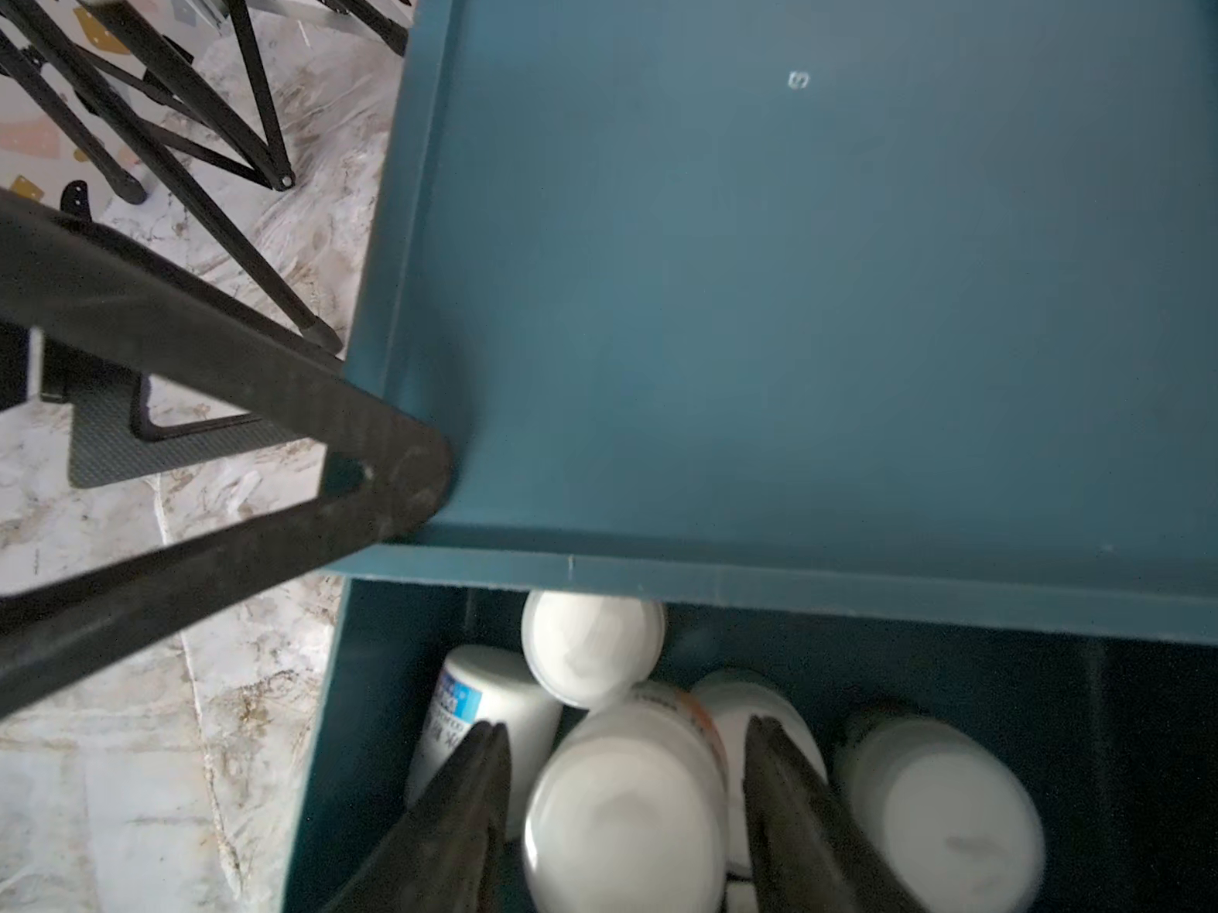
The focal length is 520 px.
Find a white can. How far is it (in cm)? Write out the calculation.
Location: (624, 827)
Edges: (531, 798), (725, 798)
Span in pixels = 725 − 531 = 194 px
Physical span ≈ 3.2 cm
Depth = focal length × physical span / span in pixels = 520 × 3.2 / 194 = 8.6 cm
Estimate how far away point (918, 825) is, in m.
0.104
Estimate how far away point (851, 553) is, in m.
0.087
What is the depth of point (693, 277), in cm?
10.4
